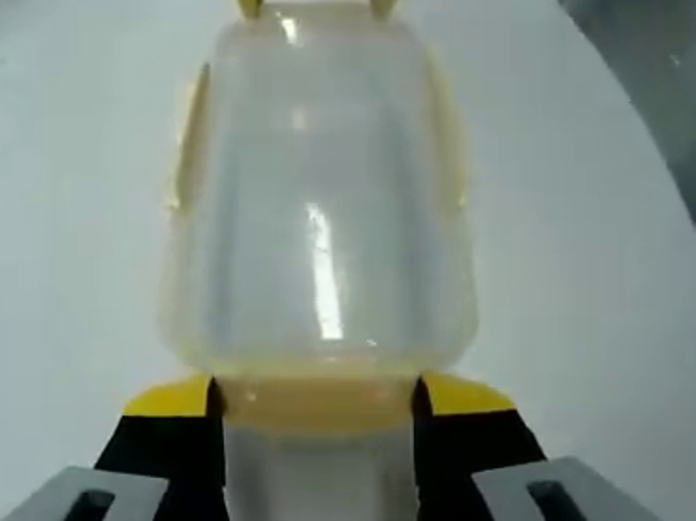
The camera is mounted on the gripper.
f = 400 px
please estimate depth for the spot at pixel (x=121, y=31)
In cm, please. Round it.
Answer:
about 27 centimeters
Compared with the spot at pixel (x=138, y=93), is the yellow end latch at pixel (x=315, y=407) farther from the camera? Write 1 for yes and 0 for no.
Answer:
0
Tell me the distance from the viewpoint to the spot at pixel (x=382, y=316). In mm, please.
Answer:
about 192 millimeters
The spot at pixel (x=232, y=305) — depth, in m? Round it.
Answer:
about 0.19 meters
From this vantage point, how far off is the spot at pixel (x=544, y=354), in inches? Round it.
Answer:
about 8 inches
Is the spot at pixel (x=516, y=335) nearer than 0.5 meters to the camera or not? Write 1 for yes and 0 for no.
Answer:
1
